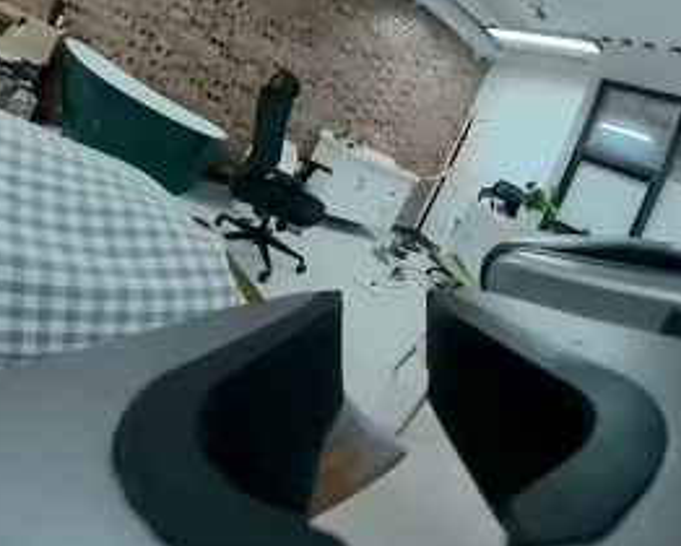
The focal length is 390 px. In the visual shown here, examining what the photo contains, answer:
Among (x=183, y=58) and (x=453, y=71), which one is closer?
(x=183, y=58)

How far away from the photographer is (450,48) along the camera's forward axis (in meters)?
4.064

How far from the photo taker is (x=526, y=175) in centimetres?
442.6

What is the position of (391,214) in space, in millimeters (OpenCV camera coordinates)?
(520, -584, 4073)

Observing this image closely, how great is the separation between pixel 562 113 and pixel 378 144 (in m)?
2.319

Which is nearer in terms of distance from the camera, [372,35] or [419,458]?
[419,458]

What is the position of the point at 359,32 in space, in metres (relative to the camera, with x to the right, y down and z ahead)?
(0.160, -2.352, 3.391)

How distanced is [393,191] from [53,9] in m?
3.442

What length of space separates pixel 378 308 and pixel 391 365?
0.644m

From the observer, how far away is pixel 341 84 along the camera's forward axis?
3.604 m

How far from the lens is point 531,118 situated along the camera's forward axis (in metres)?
4.300

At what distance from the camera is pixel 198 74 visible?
9.546 feet

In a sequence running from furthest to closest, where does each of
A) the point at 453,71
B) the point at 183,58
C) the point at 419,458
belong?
1. the point at 453,71
2. the point at 183,58
3. the point at 419,458

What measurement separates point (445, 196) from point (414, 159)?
88.4 centimetres

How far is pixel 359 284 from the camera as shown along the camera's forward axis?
3291mm

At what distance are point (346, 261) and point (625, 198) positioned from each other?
305.1 centimetres

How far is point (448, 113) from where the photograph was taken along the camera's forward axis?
4.549m

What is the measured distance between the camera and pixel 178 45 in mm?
2701

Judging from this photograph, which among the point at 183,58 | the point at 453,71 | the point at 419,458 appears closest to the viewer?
the point at 419,458

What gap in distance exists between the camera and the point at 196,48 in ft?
9.112

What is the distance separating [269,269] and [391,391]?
3.760ft

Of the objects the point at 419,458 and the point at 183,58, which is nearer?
the point at 419,458

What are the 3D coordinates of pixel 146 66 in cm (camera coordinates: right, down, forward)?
(-160.1, -149.5, 267.9)
